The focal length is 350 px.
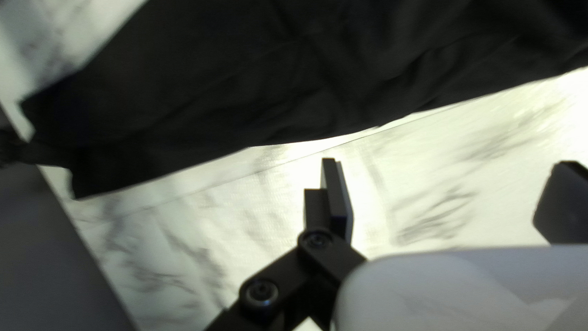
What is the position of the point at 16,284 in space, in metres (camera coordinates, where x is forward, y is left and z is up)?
(0.479, 0.381, -0.163)

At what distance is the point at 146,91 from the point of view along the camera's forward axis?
0.412 meters

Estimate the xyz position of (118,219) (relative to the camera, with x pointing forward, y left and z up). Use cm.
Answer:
(51.4, 25.6, -7.9)

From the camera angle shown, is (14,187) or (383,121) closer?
(383,121)

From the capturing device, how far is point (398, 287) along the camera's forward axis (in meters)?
0.069

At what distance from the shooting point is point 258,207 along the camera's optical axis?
0.437 meters

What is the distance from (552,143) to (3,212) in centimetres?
66.5

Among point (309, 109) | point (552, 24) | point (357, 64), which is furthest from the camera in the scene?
point (309, 109)

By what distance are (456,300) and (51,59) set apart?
53.3 cm

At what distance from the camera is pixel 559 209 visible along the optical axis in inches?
5.29

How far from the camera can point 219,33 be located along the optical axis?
362 millimetres

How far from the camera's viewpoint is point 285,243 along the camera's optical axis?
44.4 centimetres

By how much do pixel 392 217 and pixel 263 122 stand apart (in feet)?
0.574

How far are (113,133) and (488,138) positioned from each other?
0.418 metres

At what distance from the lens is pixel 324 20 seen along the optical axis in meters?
0.303

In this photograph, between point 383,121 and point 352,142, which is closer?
point 383,121

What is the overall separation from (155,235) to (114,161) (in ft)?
0.397

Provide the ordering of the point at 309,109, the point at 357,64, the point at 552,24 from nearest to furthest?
the point at 552,24 < the point at 357,64 < the point at 309,109

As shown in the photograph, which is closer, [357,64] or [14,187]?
[357,64]

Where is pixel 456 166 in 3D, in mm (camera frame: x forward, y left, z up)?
(353, -162, -1)

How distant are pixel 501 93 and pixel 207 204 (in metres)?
0.348

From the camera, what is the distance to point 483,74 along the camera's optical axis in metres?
0.308

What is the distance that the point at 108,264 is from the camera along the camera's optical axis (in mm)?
554
